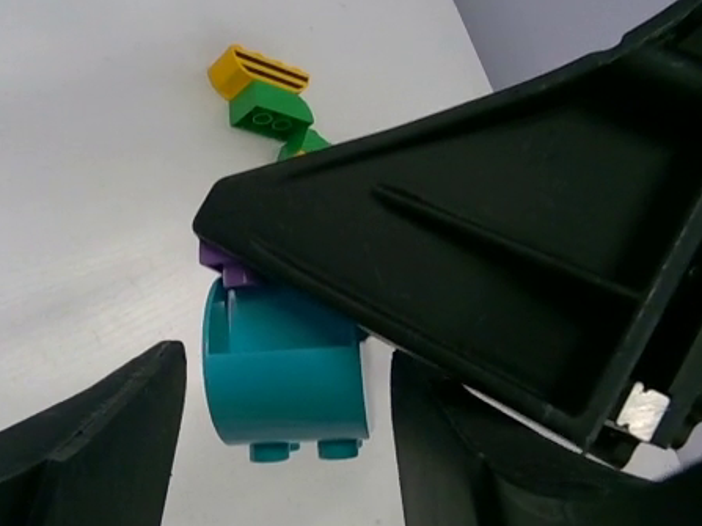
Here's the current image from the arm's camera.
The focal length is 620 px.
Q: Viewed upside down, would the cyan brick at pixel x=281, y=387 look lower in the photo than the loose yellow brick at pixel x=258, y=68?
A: no
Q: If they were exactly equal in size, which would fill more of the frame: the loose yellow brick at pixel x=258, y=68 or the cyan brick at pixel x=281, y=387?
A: the cyan brick
